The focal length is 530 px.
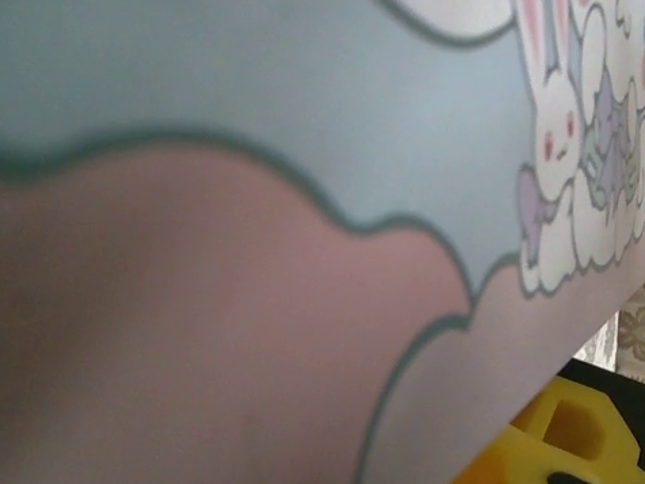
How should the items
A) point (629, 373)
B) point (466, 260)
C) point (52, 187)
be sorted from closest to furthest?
point (52, 187) < point (466, 260) < point (629, 373)

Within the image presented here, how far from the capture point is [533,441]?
0.070m

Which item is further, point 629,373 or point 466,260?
point 629,373

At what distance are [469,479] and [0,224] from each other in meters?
0.058

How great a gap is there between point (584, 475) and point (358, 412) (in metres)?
0.034

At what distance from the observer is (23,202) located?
3.2 cm

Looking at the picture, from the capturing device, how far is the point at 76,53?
0.033 meters

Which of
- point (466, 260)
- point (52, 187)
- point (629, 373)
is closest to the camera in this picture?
point (52, 187)

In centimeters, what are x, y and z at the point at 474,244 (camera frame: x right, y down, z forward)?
(1.8, 0.0, 5.9)

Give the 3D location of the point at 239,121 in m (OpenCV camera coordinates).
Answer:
(-0.006, -0.009, 0.039)

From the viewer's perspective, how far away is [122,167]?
3.5 cm

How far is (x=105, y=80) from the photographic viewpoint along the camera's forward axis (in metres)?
0.034

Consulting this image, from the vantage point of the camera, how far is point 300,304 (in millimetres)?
44

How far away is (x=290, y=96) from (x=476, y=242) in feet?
0.097

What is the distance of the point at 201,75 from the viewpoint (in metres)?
0.037

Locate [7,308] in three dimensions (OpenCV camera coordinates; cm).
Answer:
(-1.8, 0.4, 3.3)

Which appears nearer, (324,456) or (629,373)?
(324,456)

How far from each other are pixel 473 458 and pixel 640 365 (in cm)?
62.5

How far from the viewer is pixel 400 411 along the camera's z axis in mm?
52

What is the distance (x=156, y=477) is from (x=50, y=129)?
0.92 inches

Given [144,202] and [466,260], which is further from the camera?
[466,260]

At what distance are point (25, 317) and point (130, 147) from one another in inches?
0.48

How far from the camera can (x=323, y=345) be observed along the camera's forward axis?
0.045 metres
